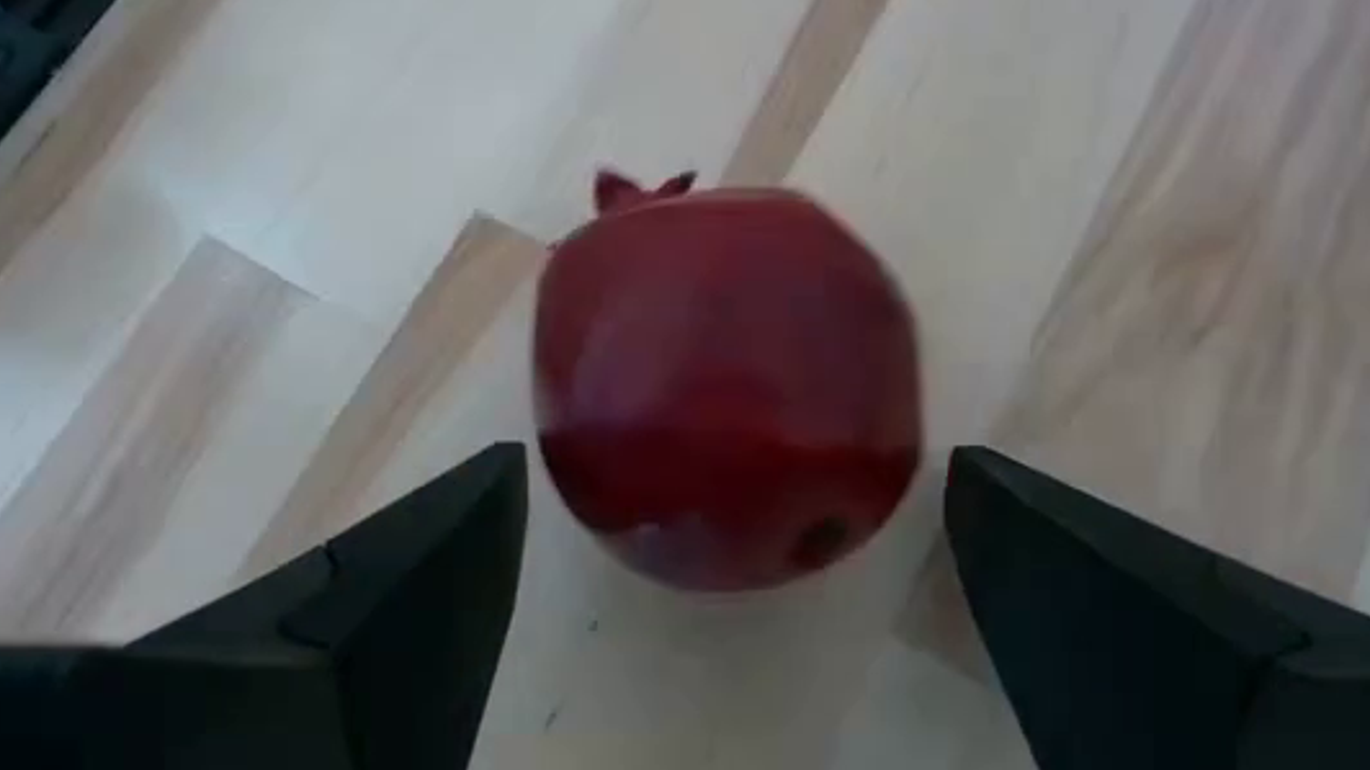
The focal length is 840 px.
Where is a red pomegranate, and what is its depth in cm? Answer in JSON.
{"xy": [727, 385], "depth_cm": 8.8}
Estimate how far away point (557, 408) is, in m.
0.10
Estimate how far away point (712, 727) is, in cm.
10.5
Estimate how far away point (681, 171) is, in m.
0.13
